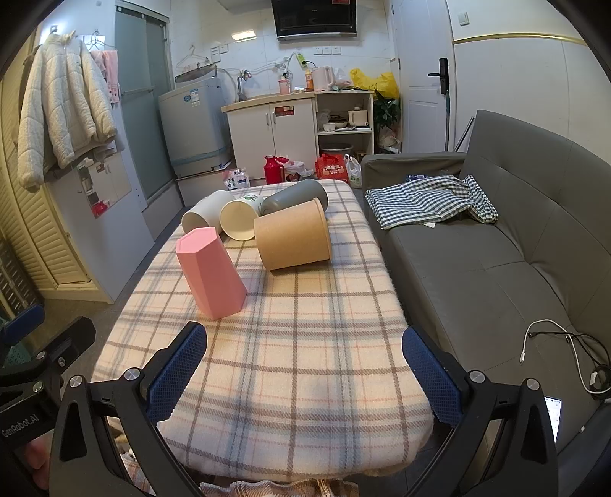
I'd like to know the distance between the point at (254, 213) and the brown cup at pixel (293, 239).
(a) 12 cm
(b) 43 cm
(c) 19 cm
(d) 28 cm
a

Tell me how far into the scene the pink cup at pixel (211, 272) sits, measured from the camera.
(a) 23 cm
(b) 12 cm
a

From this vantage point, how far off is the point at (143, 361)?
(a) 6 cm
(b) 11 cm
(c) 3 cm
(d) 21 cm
d

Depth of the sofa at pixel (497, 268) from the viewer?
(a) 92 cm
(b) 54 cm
b

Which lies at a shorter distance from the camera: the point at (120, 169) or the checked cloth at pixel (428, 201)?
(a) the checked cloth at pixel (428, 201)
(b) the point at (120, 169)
a

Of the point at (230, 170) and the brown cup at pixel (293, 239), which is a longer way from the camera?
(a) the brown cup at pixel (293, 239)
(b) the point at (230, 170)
b

